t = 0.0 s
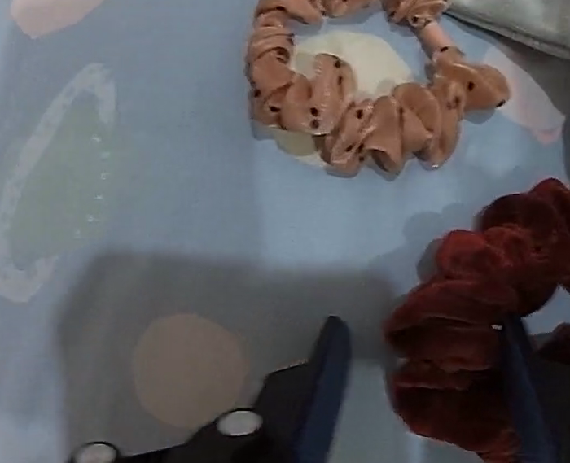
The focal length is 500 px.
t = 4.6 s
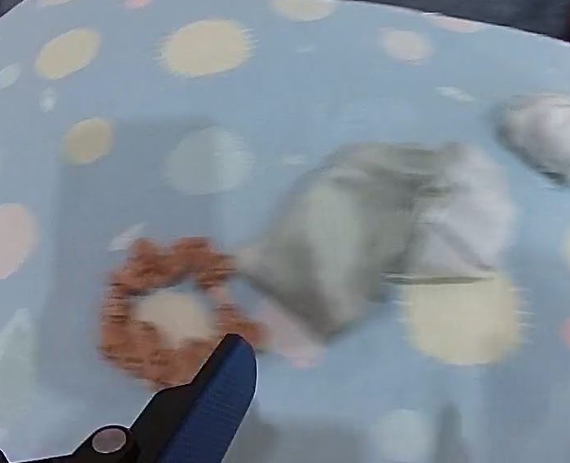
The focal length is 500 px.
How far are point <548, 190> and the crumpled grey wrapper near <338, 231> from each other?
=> 13.8 centimeters.
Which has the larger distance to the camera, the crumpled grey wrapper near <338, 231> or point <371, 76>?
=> Point <371, 76>.
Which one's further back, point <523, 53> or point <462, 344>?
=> Point <523, 53>.
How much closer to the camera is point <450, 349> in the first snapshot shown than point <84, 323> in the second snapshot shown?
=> 12.4 centimeters.
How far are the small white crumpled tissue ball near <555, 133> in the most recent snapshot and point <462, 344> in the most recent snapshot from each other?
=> 13.0 centimeters.
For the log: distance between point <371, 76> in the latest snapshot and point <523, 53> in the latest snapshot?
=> 12.7 centimeters.
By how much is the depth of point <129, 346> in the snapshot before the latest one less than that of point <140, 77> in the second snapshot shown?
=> 18.4 centimeters.
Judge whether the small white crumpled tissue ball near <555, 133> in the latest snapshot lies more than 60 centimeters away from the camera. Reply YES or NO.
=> NO.
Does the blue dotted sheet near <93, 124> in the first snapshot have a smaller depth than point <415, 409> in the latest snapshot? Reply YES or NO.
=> YES.
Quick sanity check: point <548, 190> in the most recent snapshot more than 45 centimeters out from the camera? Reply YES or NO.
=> NO.
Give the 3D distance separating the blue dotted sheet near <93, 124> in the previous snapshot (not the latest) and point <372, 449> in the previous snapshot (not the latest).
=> 12.0 centimeters.
